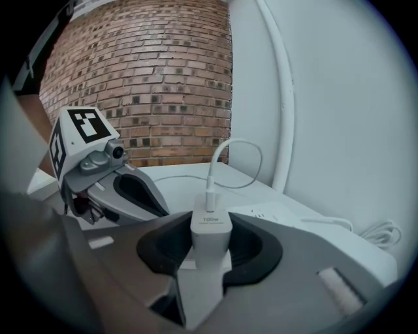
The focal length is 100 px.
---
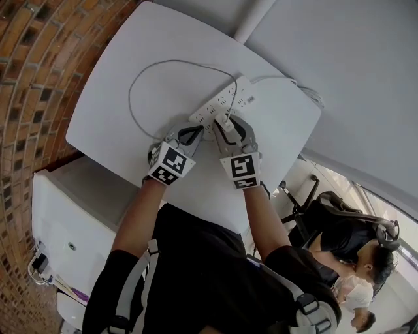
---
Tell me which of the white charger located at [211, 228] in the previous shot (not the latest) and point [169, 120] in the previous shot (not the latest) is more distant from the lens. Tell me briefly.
Point [169, 120] in the previous shot (not the latest), I'd say.
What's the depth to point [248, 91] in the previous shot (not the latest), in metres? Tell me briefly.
About 0.40 meters.
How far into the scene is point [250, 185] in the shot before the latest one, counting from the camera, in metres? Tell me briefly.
0.33 meters, roughly.
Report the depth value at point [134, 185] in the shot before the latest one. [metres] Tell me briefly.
Close to 0.13 meters.
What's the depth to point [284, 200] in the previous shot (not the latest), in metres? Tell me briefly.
Looks like 0.24 meters.
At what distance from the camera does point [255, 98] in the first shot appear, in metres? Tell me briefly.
Close to 0.37 meters.
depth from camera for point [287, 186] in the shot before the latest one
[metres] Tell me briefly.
Close to 0.27 meters.
